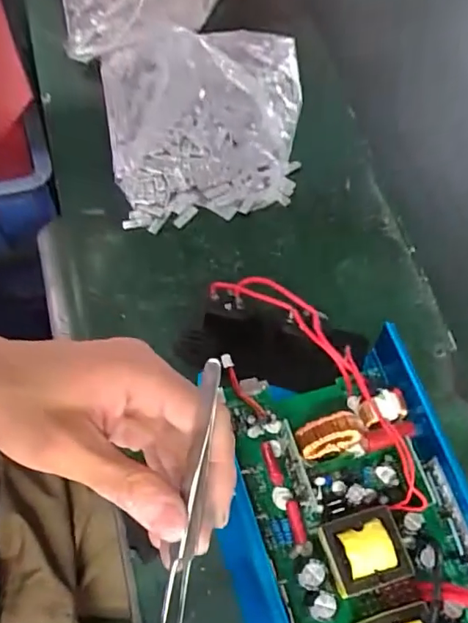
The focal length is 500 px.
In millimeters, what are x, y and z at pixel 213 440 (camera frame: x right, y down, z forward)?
(-9, 58, 205)

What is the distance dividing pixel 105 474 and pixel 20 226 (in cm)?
60.1

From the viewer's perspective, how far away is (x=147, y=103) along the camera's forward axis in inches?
20.40

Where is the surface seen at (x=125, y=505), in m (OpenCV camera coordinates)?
(-0.045, 0.083, 0.194)

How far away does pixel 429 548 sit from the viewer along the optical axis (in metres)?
0.26

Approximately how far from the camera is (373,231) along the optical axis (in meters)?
0.46

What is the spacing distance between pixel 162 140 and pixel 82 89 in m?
0.12

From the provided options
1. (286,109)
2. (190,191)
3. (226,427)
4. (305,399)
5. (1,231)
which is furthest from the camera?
(1,231)

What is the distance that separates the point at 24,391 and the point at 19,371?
0.039 ft

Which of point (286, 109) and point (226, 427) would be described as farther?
point (286, 109)

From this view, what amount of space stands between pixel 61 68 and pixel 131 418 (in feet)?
1.43

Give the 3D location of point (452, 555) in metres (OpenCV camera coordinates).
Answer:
(0.142, 0.160, 0.284)

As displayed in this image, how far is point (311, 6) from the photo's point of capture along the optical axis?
1.12 m

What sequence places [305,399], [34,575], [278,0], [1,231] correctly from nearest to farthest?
1. [305,399]
2. [34,575]
3. [1,231]
4. [278,0]

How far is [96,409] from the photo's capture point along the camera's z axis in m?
0.21

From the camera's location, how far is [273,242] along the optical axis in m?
0.46

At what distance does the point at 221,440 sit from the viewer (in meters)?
0.21

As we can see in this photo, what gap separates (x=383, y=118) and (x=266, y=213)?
289mm

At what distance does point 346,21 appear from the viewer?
1.14 metres

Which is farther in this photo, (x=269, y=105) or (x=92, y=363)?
(x=269, y=105)

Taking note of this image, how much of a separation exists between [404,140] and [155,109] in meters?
0.34

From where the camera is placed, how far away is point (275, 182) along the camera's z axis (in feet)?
1.62

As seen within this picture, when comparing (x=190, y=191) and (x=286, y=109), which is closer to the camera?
(x=190, y=191)
